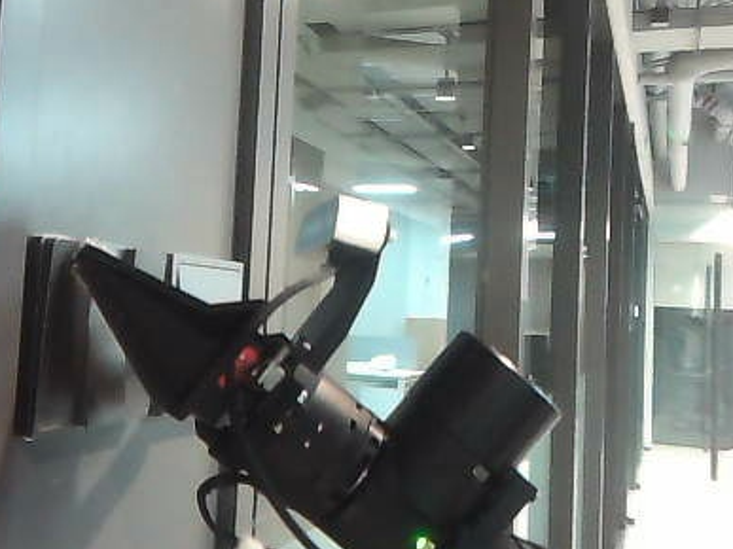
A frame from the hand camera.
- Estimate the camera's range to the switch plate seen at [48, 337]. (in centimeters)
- 37.8 cm
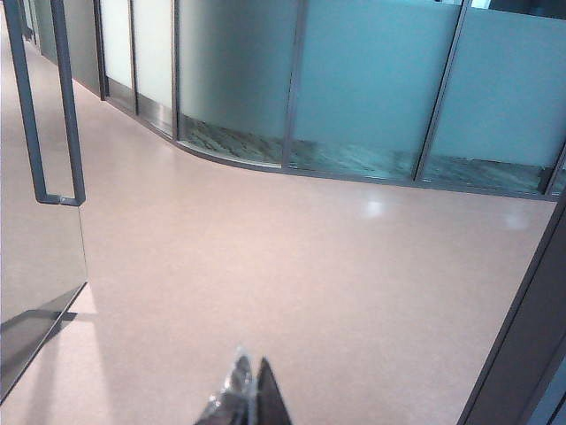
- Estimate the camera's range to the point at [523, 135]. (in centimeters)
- 270.0 cm
